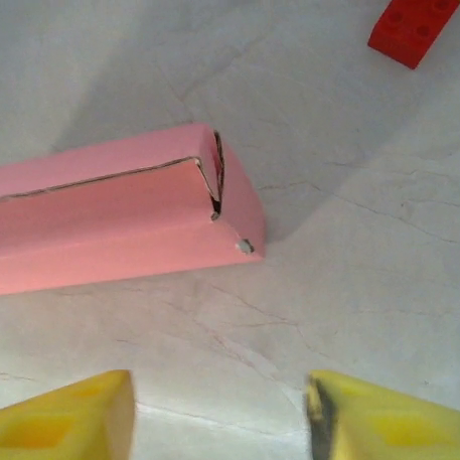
The planar move that aligns the end effector with the red brick is 10.5cm right and 8.3cm up.
In the pointing direction, the distance still to close between the jaws and the red brick is 17.1cm.
